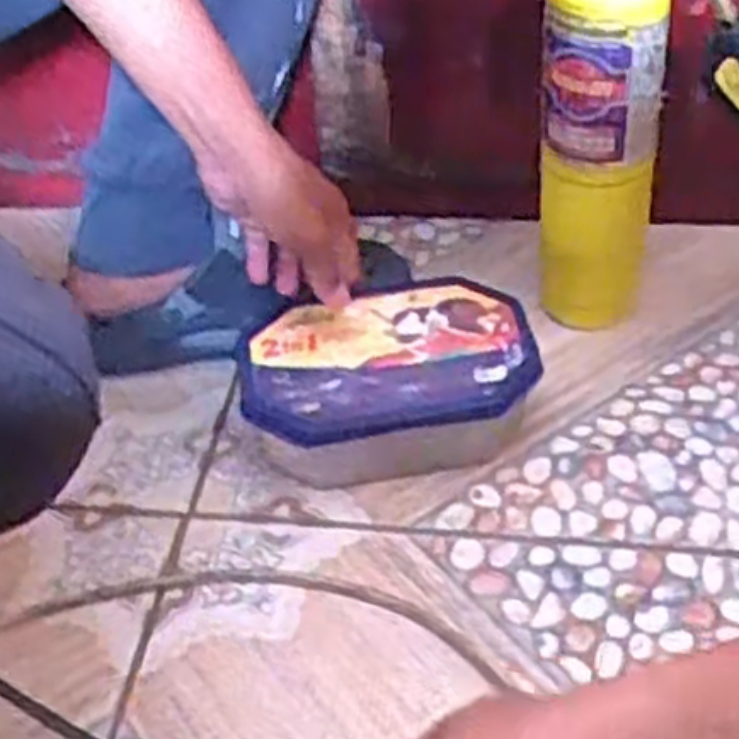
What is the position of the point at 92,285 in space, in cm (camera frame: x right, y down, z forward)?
(-18.5, -5.7, 81.6)

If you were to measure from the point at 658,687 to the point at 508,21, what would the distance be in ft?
1.808

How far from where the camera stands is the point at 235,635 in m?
0.689

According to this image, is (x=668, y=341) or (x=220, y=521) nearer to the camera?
(x=220, y=521)

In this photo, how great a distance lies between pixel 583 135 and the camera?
747 millimetres

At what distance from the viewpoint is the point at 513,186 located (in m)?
0.930

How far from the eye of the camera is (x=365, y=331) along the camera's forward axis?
773mm

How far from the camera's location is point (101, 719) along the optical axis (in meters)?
0.651

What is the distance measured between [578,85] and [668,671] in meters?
0.436

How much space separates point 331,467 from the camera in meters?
0.768

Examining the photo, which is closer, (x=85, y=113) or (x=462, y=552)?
(x=462, y=552)

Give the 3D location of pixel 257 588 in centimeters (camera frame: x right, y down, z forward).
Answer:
(-6.4, 12.7, 70.8)

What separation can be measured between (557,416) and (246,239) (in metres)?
0.237

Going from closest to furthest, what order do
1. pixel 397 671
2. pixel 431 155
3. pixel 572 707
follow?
pixel 572 707, pixel 397 671, pixel 431 155

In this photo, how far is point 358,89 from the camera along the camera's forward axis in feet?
2.935

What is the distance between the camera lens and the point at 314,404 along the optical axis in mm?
729

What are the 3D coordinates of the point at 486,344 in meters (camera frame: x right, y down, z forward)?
(0.074, -0.016, 0.757)

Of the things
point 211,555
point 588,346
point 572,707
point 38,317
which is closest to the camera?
point 572,707

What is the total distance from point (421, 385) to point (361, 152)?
27.4 centimetres

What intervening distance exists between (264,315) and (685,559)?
1.017 ft

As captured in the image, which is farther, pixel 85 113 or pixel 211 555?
pixel 85 113

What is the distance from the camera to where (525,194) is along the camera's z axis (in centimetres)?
93.3

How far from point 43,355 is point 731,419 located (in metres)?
0.463
